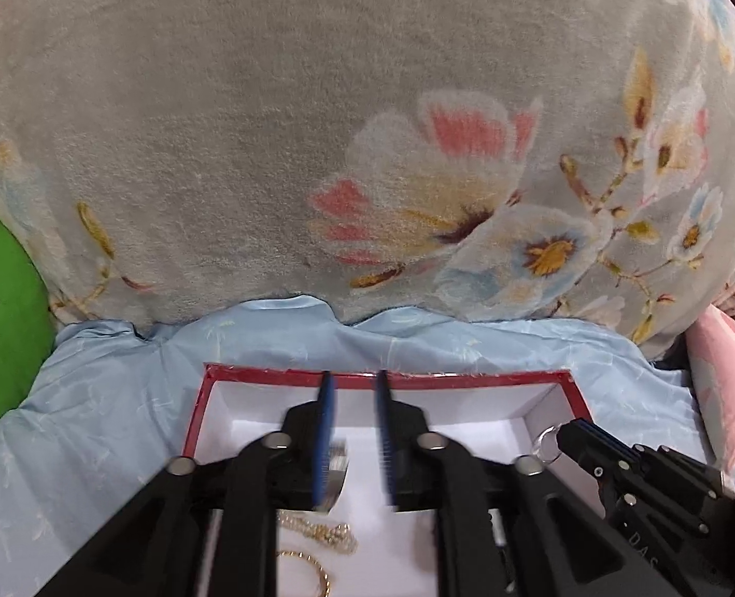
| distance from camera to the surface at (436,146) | 21.2 centimetres |
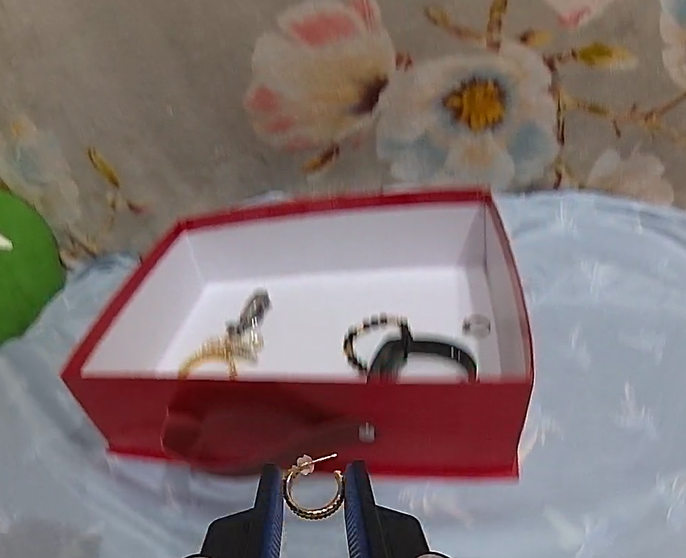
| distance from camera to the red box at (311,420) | 27.4 centimetres |
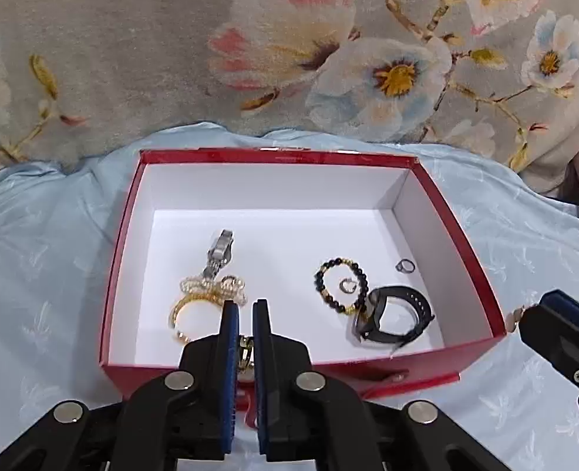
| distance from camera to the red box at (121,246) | 28.2 centimetres |
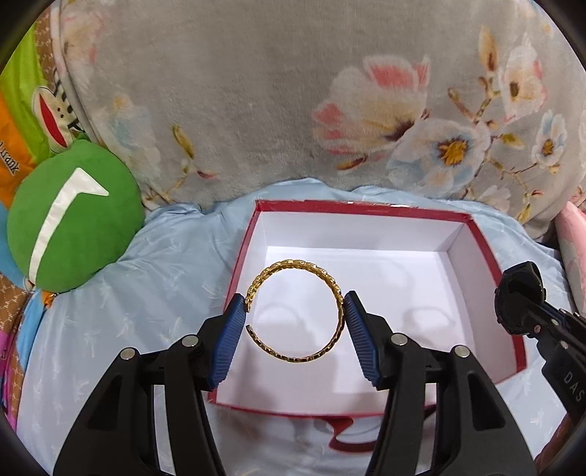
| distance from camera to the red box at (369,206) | 28.4 centimetres |
